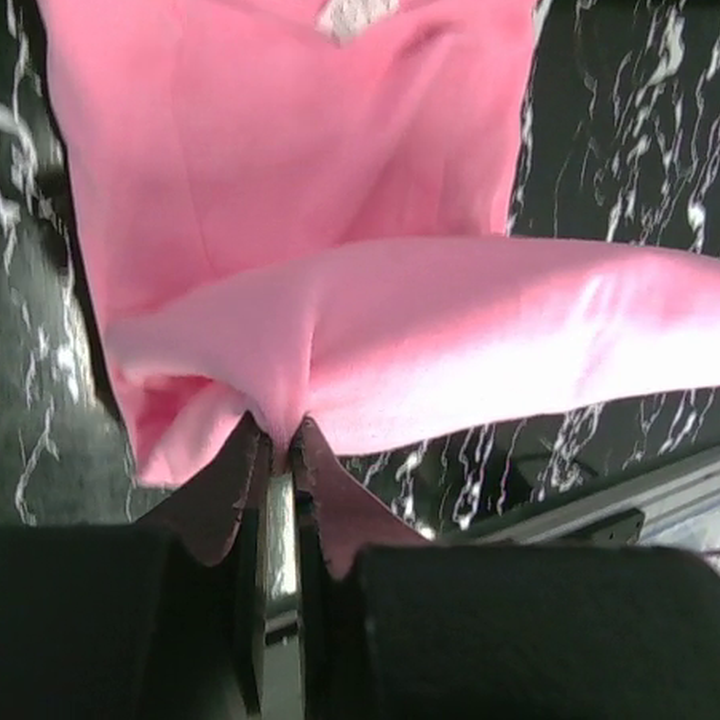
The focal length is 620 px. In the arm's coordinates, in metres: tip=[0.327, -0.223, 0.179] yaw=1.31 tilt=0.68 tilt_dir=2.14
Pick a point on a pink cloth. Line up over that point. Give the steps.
Pink cloth: at (291, 193)
Where the gripper would land: (121, 271)
Offset right in the image ≈ 0.083 m
Offset up in the image ≈ 0.029 m
Image right, in the arm's axes = (cos(yaw), sin(yaw)) = (cos(1.31), sin(1.31)) = (0.258, 0.966)
Image up, in the arm's axes = (-sin(yaw), cos(yaw)) = (-0.966, 0.258)
Move = offset right * image right + offset up * image up = 0.083 * (0.258, 0.966) + 0.029 * (-0.966, 0.258) = (-0.007, 0.088) m
New position = tip + move = (0.327, -0.223) + (-0.007, 0.088) = (0.320, -0.135) m
Length of the move = sqrt((-0.007)^2 + 0.088^2) = 0.088 m
Lined up before the move (within 0.02 m)? 0.088 >= 0.02, so no
